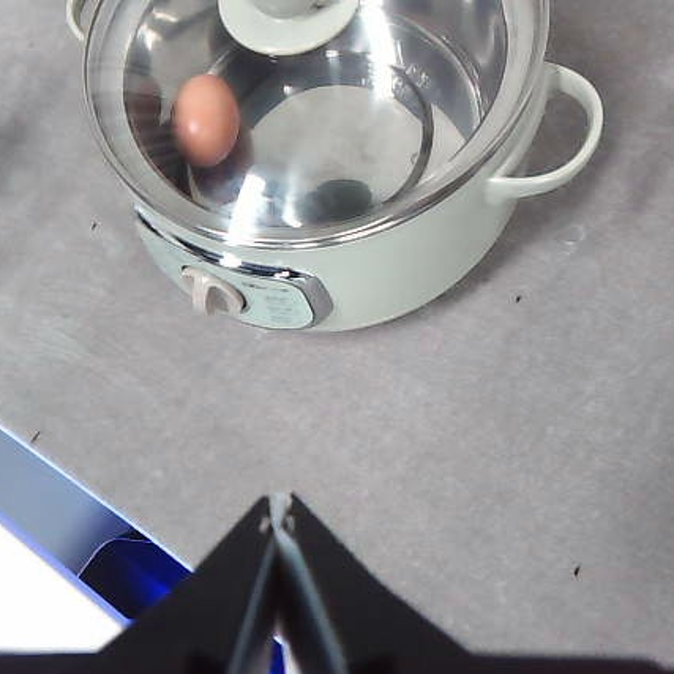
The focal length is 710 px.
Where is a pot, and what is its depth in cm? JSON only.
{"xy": [366, 185], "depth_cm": 45.1}
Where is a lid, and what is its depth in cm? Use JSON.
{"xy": [289, 146], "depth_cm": 48.0}
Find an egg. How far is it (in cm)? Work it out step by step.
Position in the image: (205, 114)
Edges: (172, 120), (239, 120)
Apparent span = 239 − 172 = 67 px
Actual span ≈ 4.3 cm
Distance from the camera = focal length × actual span / apparent span = 710 × 4.3 / 67 = 45.6 cm
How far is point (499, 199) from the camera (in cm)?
35.9
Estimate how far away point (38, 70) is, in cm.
57.5
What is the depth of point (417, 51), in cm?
44.8
